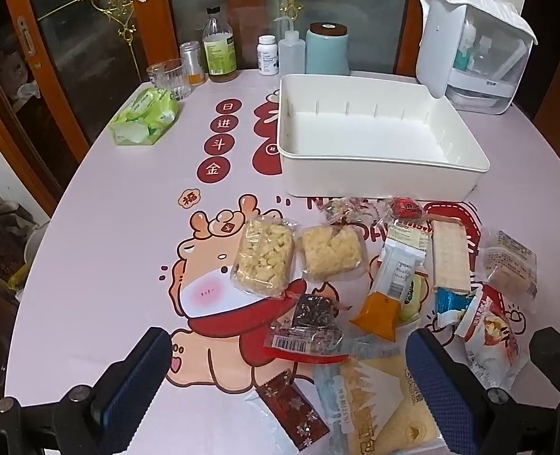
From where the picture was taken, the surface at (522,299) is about 308 mm away.
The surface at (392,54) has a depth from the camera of 702 mm.
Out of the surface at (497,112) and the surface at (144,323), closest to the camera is the surface at (144,323).
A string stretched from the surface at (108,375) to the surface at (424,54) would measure 809 mm.
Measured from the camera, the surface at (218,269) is 370 mm away.
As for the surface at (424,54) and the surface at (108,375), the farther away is the surface at (424,54).
